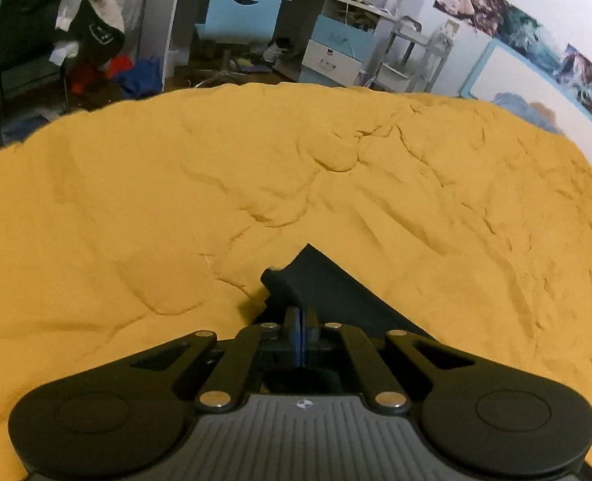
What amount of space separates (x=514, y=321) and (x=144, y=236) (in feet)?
1.489

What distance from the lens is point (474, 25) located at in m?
1.174

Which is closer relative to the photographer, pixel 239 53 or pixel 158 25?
pixel 158 25

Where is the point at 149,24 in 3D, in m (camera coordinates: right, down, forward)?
(-0.936, -1.362, 1.343)

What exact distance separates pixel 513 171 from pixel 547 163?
0.357 meters

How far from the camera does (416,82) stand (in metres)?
1.389

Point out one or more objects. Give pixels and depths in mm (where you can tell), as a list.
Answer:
- blue chair (242,10): 1122 mm
- cluttered desk (343,2): 1316 mm
- pants (325,290)

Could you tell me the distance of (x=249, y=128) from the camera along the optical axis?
334 mm

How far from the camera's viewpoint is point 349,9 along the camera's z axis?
133.1 centimetres

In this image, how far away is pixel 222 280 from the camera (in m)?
0.225

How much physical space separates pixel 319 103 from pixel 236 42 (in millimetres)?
1222

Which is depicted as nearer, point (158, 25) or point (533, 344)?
point (533, 344)

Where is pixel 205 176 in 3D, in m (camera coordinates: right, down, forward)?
(-0.086, -0.060, 0.270)

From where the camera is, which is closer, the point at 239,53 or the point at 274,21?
the point at 274,21

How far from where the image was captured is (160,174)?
0.247 metres

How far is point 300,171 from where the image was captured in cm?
34.2

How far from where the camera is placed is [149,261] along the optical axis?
0.669 ft

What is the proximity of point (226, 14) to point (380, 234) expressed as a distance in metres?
1.422
